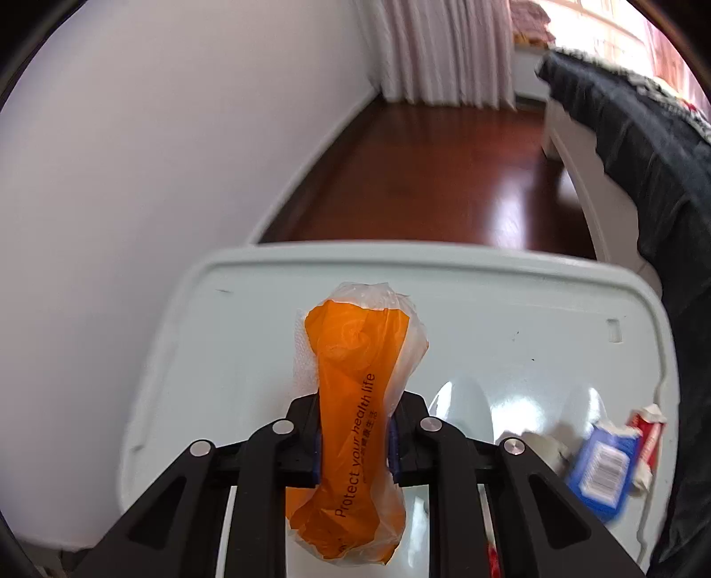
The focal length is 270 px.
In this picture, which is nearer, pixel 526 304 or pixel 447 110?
pixel 526 304

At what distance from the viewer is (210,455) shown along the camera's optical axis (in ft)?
0.202

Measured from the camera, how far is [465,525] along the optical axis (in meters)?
0.041

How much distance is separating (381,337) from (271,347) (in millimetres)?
196

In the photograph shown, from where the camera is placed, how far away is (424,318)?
24.4 centimetres

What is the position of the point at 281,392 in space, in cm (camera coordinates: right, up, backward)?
(-7.2, -7.8, -23.9)

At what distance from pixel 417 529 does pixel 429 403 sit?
106 mm

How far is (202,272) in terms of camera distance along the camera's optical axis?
34.6 cm

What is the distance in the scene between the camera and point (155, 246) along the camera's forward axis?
479 mm

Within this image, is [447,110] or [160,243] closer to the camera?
[160,243]

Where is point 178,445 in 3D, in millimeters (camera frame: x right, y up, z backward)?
(-201, -153, -228)

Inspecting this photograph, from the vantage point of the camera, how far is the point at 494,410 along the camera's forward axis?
190 mm

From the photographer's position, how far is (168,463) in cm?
21.7

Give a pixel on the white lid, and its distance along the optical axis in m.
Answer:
(510, 320), 0.222 m

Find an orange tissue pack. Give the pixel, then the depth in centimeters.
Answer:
(355, 422), 8.2 centimeters

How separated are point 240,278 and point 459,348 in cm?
26.8

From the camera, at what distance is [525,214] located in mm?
756

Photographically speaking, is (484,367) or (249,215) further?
(249,215)

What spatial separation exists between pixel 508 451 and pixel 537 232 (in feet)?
2.898
